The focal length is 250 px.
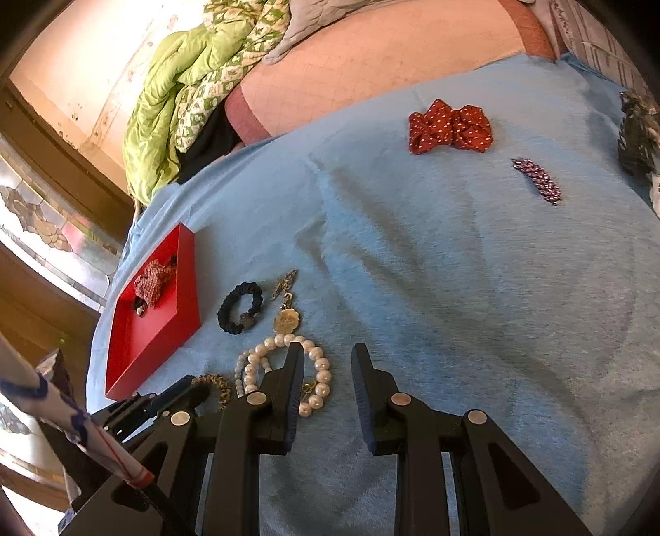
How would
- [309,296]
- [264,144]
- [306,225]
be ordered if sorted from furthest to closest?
1. [264,144]
2. [306,225]
3. [309,296]

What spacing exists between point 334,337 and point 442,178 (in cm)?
16.3

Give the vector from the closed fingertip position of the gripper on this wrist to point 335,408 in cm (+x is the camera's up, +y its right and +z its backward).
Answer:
(-4.0, 0.5, -1.4)

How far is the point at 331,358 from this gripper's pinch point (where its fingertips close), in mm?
37

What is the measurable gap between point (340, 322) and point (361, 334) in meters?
0.020

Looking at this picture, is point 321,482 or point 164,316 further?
point 164,316

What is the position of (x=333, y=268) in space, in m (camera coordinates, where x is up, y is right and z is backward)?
(0.013, 0.006, -0.205)

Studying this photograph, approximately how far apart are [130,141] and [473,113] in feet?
2.990

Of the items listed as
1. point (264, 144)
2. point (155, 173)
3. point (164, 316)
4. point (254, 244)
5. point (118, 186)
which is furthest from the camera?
point (118, 186)

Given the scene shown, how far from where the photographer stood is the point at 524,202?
141 mm

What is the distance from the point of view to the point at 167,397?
175 mm

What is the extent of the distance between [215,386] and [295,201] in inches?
8.62

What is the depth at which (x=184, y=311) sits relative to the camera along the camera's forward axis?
250 millimetres

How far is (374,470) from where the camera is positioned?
11.0 cm

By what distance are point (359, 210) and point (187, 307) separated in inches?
8.57

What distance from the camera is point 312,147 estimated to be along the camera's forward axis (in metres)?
0.352

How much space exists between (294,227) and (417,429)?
9.12 inches

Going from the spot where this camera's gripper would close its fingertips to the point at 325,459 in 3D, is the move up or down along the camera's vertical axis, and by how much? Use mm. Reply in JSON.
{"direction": "down", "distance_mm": 69}

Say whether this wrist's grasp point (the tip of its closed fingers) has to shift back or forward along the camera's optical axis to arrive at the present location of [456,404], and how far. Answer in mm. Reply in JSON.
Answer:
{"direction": "back", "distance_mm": 21}

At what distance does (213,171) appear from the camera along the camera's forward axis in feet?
1.739

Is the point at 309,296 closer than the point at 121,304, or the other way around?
the point at 309,296

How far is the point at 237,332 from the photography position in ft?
0.721

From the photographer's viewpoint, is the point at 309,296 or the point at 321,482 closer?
the point at 321,482

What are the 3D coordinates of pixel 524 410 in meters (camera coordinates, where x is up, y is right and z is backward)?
(-0.064, 0.100, -0.085)

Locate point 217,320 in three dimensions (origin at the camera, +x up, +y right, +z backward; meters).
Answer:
(-0.039, -0.116, -0.251)

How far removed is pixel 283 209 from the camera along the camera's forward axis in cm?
29.3

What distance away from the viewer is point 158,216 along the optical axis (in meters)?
0.548
